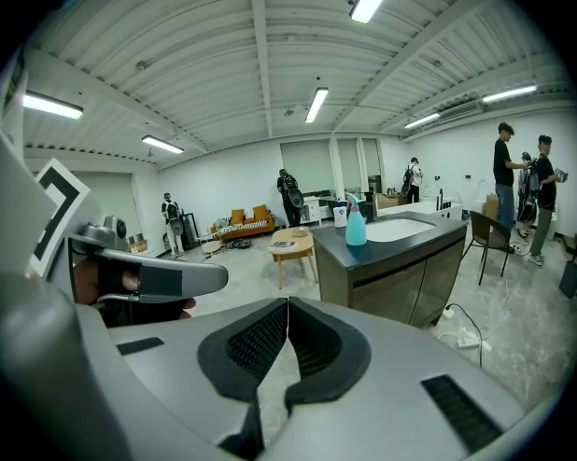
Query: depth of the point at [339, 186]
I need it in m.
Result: About 4.11 m
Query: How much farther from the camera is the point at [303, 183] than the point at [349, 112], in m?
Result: About 1.55 m
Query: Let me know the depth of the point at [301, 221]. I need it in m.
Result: About 3.78 m
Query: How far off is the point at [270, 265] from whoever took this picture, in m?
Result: About 2.05 m
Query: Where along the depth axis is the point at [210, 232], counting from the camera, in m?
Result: About 3.53 m
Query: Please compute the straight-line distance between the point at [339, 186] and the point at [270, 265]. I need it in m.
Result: About 3.36 m
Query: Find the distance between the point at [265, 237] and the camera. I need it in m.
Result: About 3.46 m
